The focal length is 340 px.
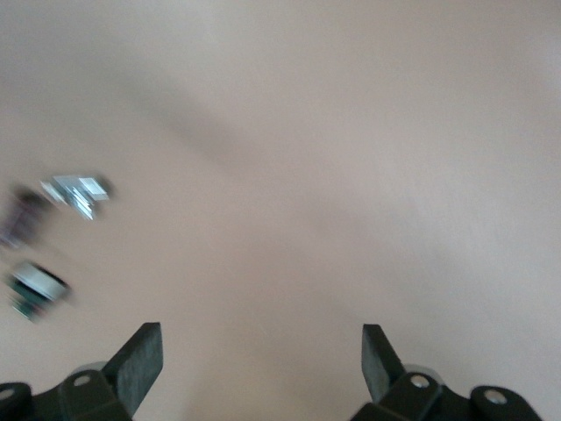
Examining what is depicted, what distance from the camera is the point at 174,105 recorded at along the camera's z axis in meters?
0.349

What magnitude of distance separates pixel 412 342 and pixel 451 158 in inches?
9.11

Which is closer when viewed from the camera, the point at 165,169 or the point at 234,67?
the point at 234,67

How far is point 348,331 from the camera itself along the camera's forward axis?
0.423 metres

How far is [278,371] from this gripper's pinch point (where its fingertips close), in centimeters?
31.1

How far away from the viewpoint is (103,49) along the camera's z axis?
335 mm

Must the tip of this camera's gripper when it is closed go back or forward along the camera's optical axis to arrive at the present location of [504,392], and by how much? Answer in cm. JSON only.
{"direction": "back", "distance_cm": 6.9}

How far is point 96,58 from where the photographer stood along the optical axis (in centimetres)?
33.7

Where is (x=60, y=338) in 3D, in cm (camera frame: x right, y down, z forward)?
(-28.5, 15.9, 42.9)

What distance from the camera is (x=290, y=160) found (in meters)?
0.364

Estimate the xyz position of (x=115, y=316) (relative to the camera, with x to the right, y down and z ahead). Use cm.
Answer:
(-20.9, 12.7, 41.9)

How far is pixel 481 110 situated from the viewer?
346 mm

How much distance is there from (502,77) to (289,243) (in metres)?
0.277

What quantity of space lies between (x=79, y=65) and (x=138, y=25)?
73mm

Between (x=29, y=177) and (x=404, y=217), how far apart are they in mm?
418

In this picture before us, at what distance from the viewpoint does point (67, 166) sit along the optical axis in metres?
0.367

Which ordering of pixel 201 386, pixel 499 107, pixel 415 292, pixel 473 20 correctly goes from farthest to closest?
pixel 201 386
pixel 415 292
pixel 499 107
pixel 473 20

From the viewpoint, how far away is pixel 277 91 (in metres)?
0.344

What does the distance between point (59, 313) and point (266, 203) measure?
296mm

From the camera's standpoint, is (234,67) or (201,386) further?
(201,386)

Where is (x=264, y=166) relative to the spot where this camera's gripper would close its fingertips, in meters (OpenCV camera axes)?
(-0.010, -0.114, 0.201)

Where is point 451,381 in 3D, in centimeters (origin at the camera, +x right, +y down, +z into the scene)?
(22.0, 21.7, 43.9)

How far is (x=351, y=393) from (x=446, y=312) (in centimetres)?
16.4

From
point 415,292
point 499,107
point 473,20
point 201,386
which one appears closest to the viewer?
point 473,20

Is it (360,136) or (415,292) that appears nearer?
(360,136)

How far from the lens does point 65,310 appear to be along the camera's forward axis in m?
0.417

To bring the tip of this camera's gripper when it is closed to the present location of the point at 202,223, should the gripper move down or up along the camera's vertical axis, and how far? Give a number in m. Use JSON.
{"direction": "up", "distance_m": 0.052}
